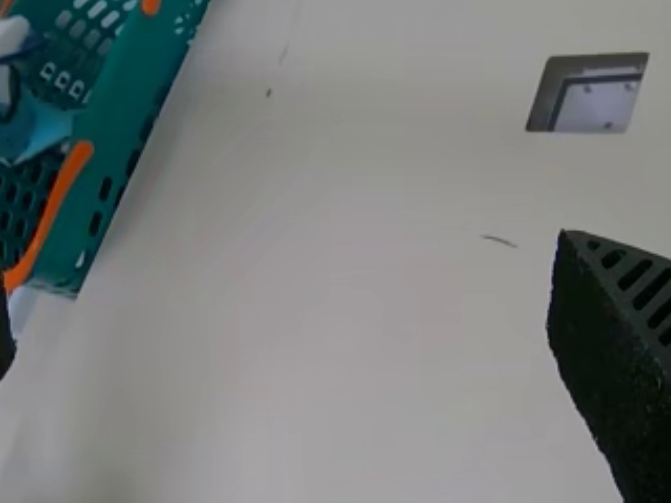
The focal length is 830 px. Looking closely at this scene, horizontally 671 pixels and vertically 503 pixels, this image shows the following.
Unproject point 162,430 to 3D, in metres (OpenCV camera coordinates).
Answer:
(-0.120, 0.124, 0.567)

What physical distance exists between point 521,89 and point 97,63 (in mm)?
584

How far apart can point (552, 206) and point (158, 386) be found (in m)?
0.30

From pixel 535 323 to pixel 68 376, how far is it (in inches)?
15.53

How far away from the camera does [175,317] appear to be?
0.61 metres

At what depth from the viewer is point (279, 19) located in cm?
67.5

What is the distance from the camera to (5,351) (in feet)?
0.38

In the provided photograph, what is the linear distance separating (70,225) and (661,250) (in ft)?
1.55

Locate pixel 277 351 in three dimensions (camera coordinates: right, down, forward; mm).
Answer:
(-38, 65, 533)

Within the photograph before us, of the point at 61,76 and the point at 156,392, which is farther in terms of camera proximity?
the point at 61,76

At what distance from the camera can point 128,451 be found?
0.58 metres

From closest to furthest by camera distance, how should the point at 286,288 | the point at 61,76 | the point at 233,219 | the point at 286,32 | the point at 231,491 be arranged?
the point at 231,491
the point at 286,288
the point at 233,219
the point at 286,32
the point at 61,76

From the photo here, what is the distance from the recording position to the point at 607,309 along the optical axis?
0.312 feet

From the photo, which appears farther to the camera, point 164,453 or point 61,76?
point 61,76

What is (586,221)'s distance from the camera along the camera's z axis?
43.9 centimetres

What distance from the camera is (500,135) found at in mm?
497

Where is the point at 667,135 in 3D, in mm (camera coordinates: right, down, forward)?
(173, -61, 431)

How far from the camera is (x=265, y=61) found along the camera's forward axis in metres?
0.66

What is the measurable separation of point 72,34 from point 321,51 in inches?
16.27

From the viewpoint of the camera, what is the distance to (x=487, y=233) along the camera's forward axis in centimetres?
47.3

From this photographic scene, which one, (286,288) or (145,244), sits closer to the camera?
(286,288)

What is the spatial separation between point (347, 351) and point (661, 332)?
16.41 inches

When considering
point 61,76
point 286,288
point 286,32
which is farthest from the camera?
point 61,76
